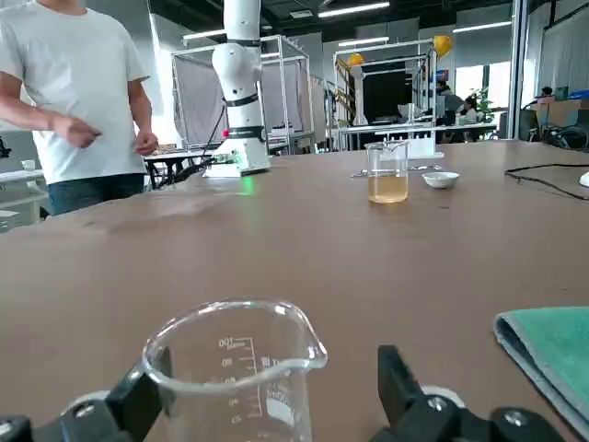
Of the two, the spot at pixel x=382, y=295 and the spot at pixel x=191, y=223, which one is farther back? Answer: the spot at pixel x=191, y=223
Between the spot at pixel x=518, y=99 and the spot at pixel x=340, y=293, which is further from where the shot was taken? Answer: the spot at pixel x=518, y=99
Given the spot at pixel x=328, y=368 and the spot at pixel x=174, y=401, return the one farther from the camera. Answer: the spot at pixel x=328, y=368
Let me know the depth of the spot at pixel x=51, y=412. Answer: 0.20m
